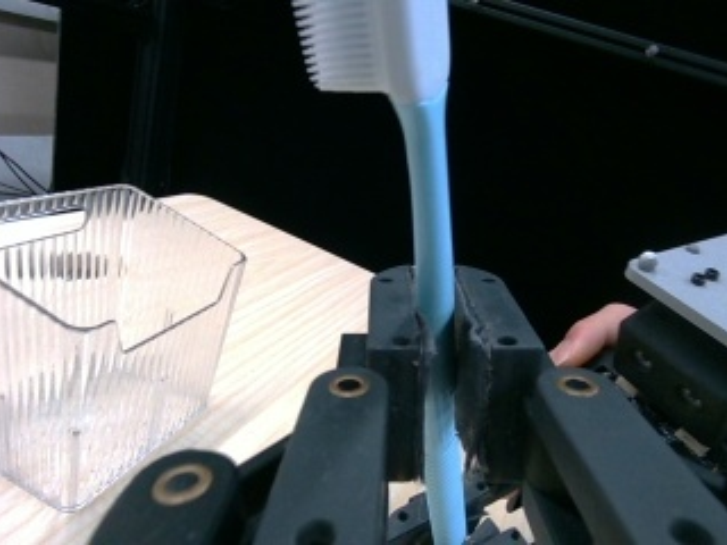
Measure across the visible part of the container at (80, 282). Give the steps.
True size ≈ 14.5 cm
Edges: (71, 193), (115, 478)
Apparent size = √((115 − 71)² + (478 − 193)²) = 288 px
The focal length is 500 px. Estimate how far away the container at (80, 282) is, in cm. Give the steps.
Distance from the camera = focal length × true size / apparent size = 500 × 14.5 / 288 = 25.2 cm
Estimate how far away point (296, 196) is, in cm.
108.7
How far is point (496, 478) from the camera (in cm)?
7.9
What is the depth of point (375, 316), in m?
0.087
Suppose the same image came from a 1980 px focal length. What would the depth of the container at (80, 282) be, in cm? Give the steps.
Distance from the camera = focal length × true size / apparent size = 1980 × 14.5 / 288 = 99.7 cm
